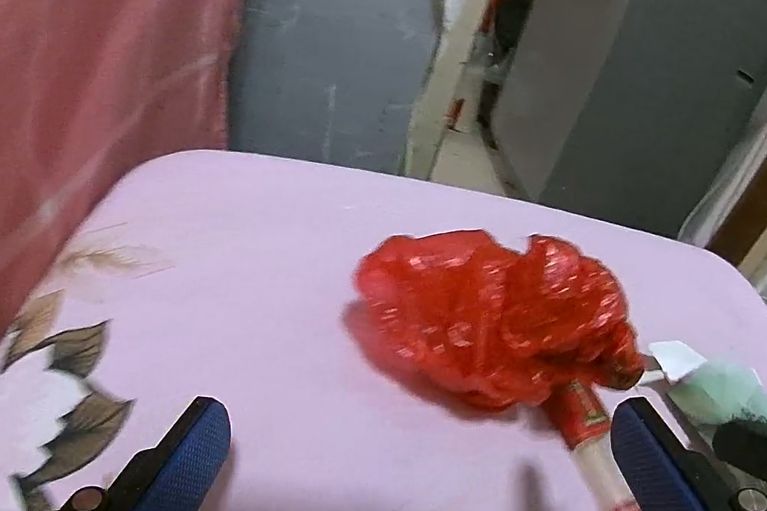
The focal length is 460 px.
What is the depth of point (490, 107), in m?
1.456
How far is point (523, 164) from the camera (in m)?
1.150
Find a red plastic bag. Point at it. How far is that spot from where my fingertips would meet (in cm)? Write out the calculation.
Where the fingertips would meet: pixel (415, 390), depth ≈ 13.1 cm
Red plastic bag: pixel (498, 326), depth ≈ 14.8 cm
Ahead = object depth − fingertip depth = 14.8 − 13.1 = 1.7 cm
Right of the fingertips ≈ 2.7 cm
Down from the fingertips ≈ -1.7 cm
Straight-line distance = √(ahead² + right² + down²) = √(1.7² + 2.7² + (-1.7)²) = 3.6 cm
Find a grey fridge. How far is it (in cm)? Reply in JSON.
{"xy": [656, 33], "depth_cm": 76.4}
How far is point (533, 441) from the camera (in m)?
0.162
